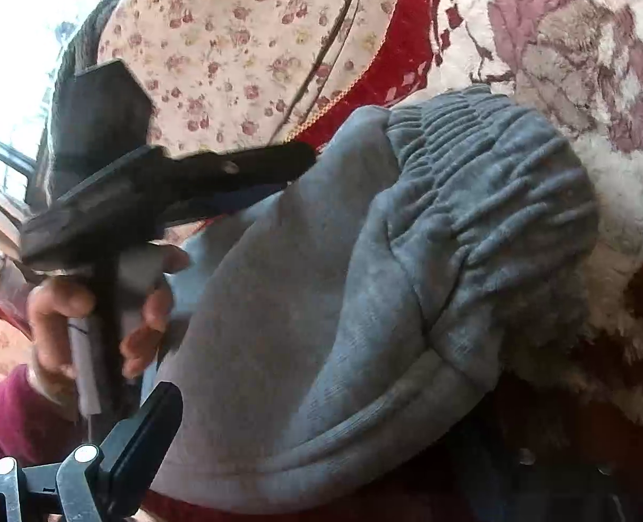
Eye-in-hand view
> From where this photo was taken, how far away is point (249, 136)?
about 0.498 m
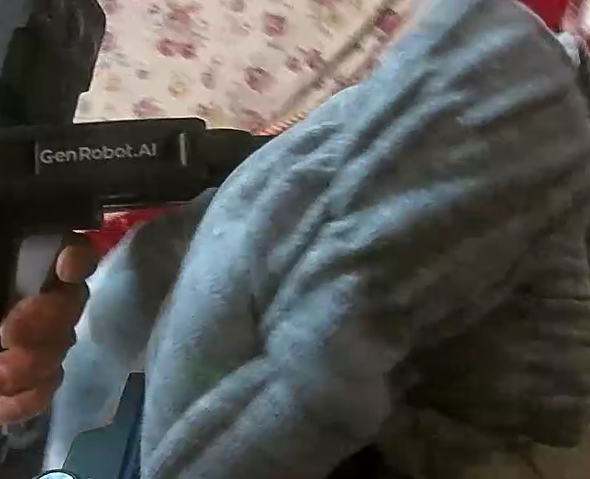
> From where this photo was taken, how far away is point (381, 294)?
about 0.076 m
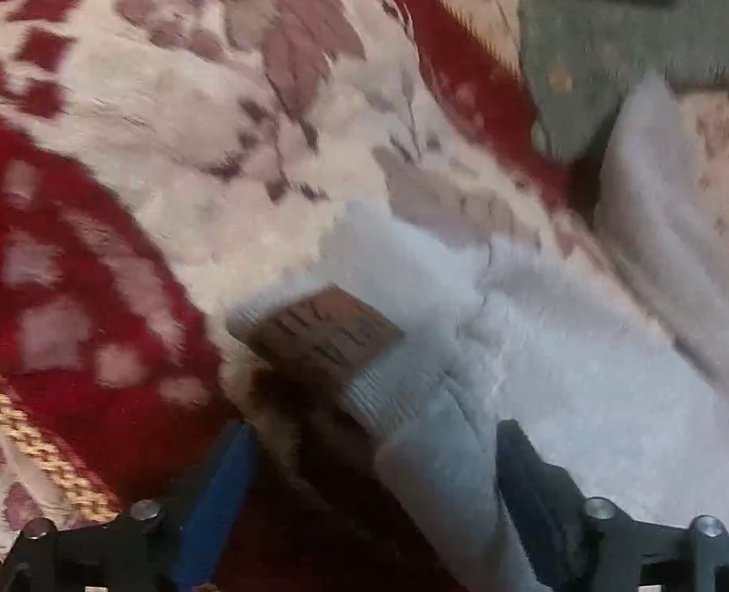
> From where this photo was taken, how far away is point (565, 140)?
about 0.374 m
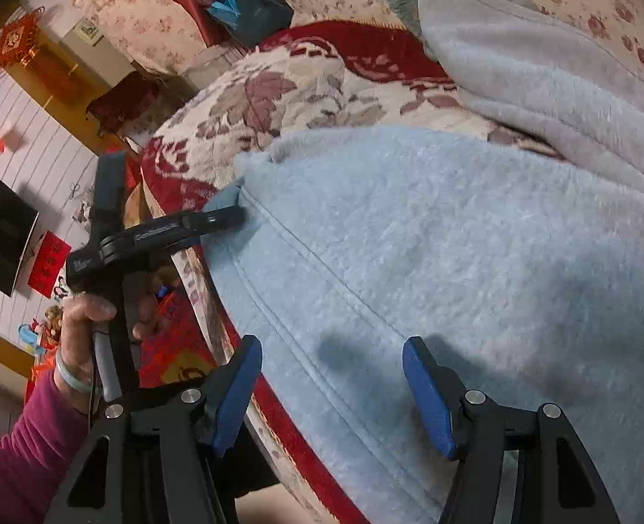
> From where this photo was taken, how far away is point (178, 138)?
about 0.427 m
